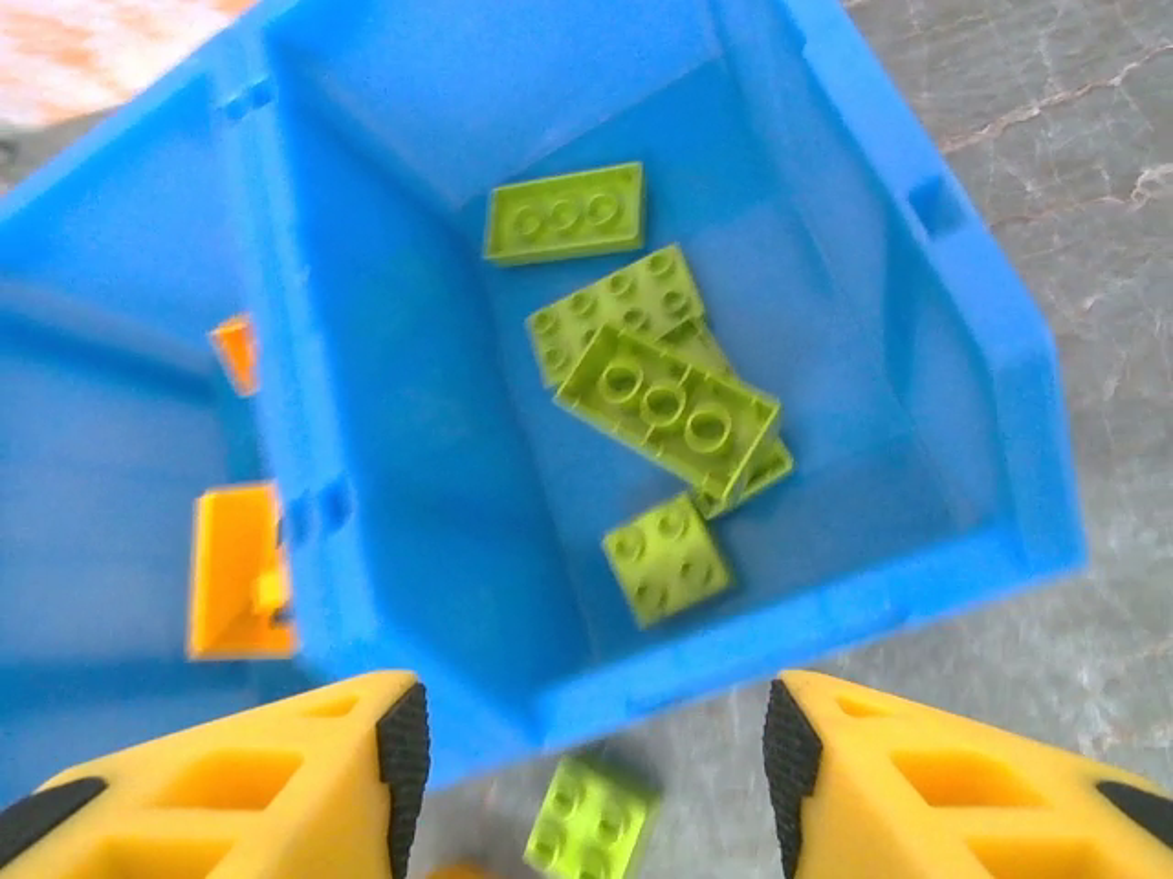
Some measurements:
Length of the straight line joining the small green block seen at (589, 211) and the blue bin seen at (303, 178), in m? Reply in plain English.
As the crow flies, the small green block seen at (589, 211) to the blue bin seen at (303, 178) is 0.107m.
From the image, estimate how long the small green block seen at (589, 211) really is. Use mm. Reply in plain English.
Tip to tip, the small green block seen at (589, 211) measures about 65mm.
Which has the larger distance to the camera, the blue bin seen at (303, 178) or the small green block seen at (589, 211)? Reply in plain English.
Of the blue bin seen at (303, 178) and the small green block seen at (589, 211), the more remote from the camera is the small green block.
